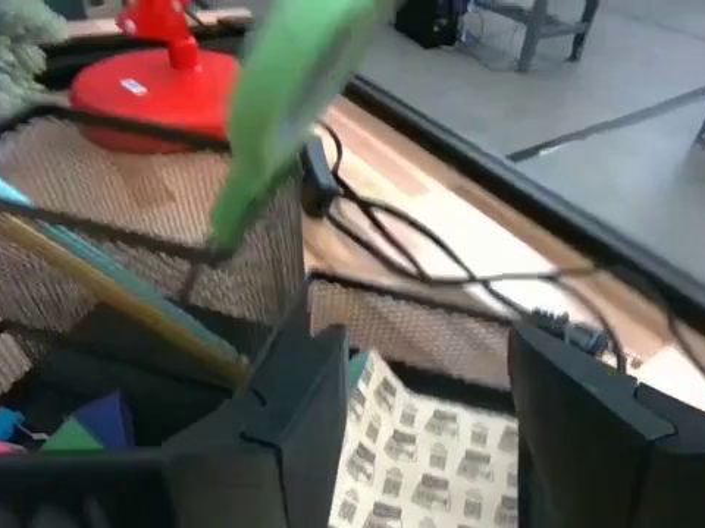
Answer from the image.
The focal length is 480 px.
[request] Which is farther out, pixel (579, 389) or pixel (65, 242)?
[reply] pixel (65, 242)
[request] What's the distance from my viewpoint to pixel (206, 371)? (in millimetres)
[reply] 175
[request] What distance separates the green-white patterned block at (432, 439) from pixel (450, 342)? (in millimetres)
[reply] 55
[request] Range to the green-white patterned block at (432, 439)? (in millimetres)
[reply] 180
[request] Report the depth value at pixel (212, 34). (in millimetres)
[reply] 490
